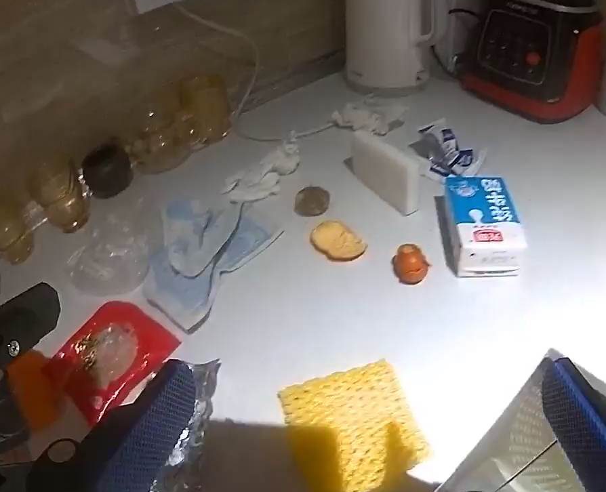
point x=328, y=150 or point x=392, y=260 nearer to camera Point x=392, y=260
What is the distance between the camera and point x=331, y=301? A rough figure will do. 15 in
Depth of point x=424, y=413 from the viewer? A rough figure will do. 11 in
